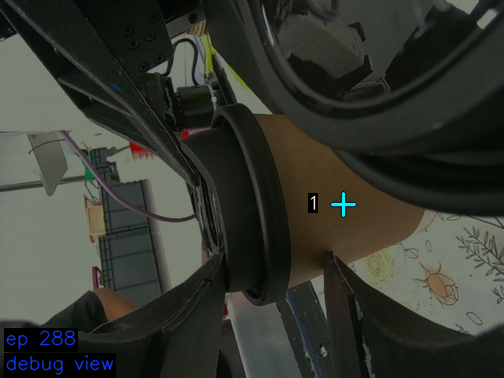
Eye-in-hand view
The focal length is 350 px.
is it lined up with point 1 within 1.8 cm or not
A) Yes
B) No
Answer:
B) No
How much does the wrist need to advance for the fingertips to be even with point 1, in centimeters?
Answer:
1.1 cm
